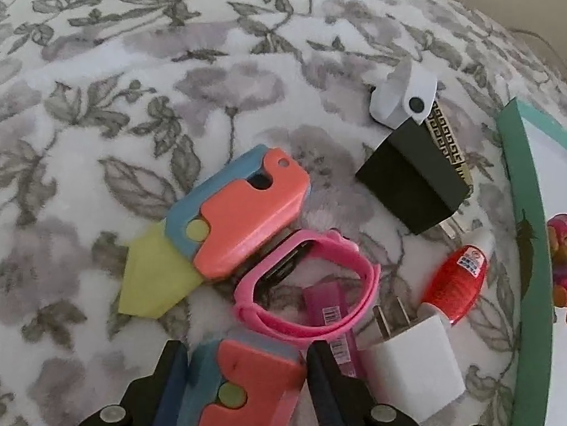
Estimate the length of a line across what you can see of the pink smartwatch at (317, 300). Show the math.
Real span ≈ 4.7 cm
Endpoints: (268, 254), (347, 329)
Span in the image = sqrt((347 - 268)^2 + (329 - 254)^2) = 109 px
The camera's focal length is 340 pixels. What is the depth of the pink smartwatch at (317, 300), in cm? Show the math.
Depth = focal length * real span / span in the image = 340 * 4.7 / 109 = 14.7 cm
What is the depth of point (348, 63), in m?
0.214
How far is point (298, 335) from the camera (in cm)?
13.7
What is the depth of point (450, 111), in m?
0.214
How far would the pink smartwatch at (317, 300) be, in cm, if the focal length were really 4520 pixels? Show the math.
Depth = focal length * real span / span in the image = 4520 * 4.7 / 109 = 194.9 cm
